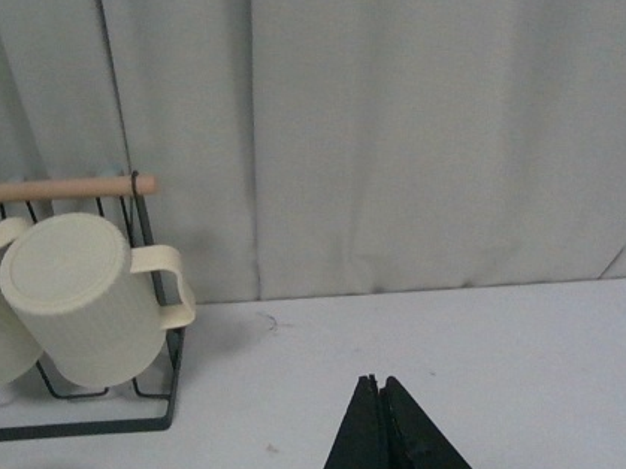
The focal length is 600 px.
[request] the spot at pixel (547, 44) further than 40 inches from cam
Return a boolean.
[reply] false
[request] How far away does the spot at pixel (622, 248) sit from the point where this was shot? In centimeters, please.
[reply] About 56.0 centimeters.
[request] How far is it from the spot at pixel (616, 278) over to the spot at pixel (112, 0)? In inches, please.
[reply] My estimate is 20.5 inches.
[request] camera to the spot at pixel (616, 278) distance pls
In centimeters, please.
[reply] Depth: 59.6 centimeters.
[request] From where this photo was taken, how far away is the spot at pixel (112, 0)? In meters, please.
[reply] That's 0.378 meters.
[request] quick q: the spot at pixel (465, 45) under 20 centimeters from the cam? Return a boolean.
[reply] false
